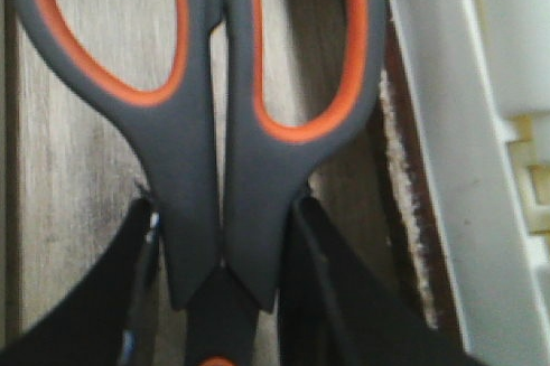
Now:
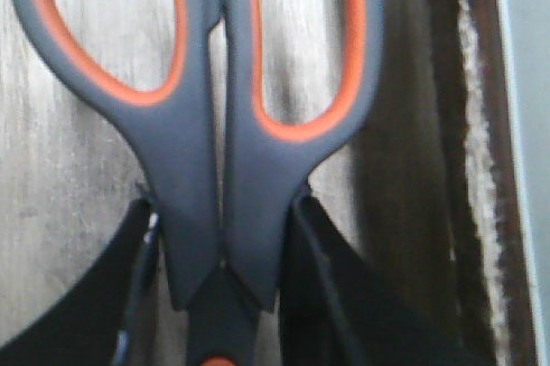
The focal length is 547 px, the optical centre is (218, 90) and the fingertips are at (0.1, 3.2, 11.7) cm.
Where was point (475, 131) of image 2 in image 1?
[392, 143]
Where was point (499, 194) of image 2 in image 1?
[414, 188]
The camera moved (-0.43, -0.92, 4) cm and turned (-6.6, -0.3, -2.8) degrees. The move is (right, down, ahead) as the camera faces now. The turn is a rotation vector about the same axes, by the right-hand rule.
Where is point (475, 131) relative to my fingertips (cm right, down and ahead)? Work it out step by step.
In image 1: (392, 143)
Lens distortion: small
Corrected for the turn = (392, 143) rotated by (6.6, 0.3, 2.8) degrees = (393, 88)
Parallax in x = 393 - 475 = -82 px
Pixels from centre = 393 - 218 = 175 px
Depth = (focal length * move right - pixels from centre * move ahead) / parallax = (547 * (-0.43) - 175 * 4) / (-82) = (-235.21 - 700) / (-82) = -935.21 / (-82) = 11.4 cm
Right of the camera = (x - centre x) * depth / focal length = (475 - 218) * 11.4 / 547 = 5.4 cm
Down from the camera = (y - centre y) * depth / focal length = (131 - 90) * 11.4 / 547 = 0.9 cm
From the fingertips = (right, down, depth) - fingertips = (5.4, 0.9, 11.4) - (0.1, 3.2, 11.7) = (5.3, -2.3, -0.3) cm
Would the fingertips close on that exact spot? no
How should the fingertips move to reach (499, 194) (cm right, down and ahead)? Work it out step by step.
In image 1: (414, 188)
Lens distortion: small
Corrected for the turn = (414, 188) rotated by (6.6, 0.3, 2.8) degrees = (411, 134)
Parallax in x = 411 - 499 = -88 px
Pixels from centre = 411 - 218 = 193 px
Depth = (focal length * move right - pixels from centre * move ahead) / parallax = (547 * (-0.43) - 193 * 4) / (-88) = (-235.21 - 772) / (-88) = -1007.21 / (-88) = 11.4 cm
Right of the camera = (x - centre x) * depth / focal length = (499 - 218) * 11.4 / 547 = 5.9 cm
Down from the camera = (y - centre y) * depth / focal length = (194 - 90) * 11.4 / 547 = 2.2 cm
From the fingertips = (right, down, depth) - fingertips = (5.9, 2.2, 11.4) - (0.1, 3.2, 11.7) = (5.8, -1.0, -0.3) cm
Would the fingertips close on that exact spot? no
